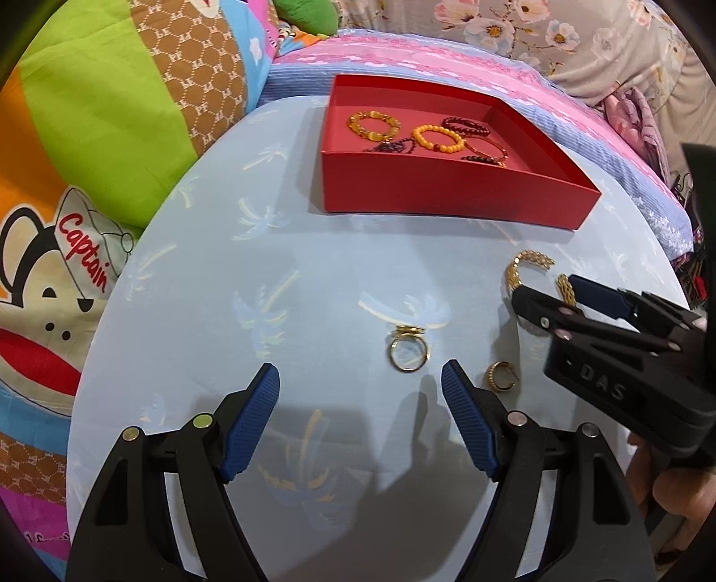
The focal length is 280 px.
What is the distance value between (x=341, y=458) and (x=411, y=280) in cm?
10.6

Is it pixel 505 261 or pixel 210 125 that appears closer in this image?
pixel 505 261

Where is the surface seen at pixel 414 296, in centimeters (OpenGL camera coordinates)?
(3.2, -0.3, -15.7)

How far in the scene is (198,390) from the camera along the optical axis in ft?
0.390

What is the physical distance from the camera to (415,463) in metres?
0.109

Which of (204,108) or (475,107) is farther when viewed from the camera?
(475,107)

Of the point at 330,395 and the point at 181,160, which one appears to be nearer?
the point at 330,395

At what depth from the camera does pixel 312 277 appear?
0.525 ft

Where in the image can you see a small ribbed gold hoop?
[501, 377]

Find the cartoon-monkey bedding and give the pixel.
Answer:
[67, 269]

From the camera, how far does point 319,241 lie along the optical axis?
0.175 metres

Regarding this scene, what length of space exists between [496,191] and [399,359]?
0.447 feet

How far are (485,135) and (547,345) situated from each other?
0.286m

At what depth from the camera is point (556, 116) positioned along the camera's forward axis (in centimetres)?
37.2

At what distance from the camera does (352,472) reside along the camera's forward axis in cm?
10.6

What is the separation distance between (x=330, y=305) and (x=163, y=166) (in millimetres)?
220

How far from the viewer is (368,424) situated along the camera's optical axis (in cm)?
11.9

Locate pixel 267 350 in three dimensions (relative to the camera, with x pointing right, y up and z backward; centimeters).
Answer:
(-4.7, -3.1, -13.5)

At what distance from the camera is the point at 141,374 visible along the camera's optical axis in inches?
4.63
